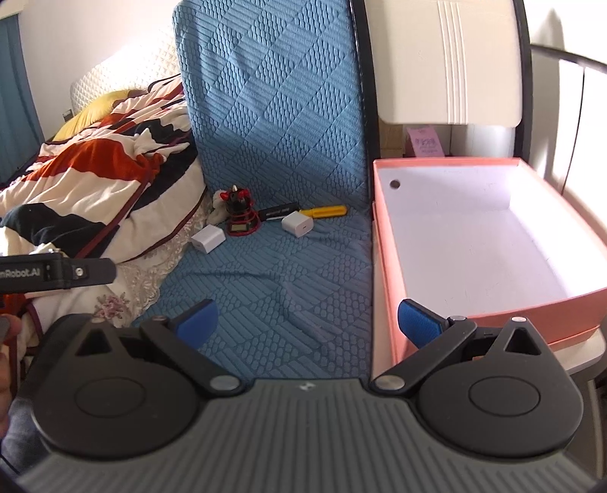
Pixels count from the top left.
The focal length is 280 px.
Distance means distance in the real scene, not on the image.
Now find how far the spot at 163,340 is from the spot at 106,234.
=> 39.4 cm
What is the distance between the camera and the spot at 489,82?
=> 34.5 cm
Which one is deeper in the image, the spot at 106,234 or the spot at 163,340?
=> The spot at 106,234
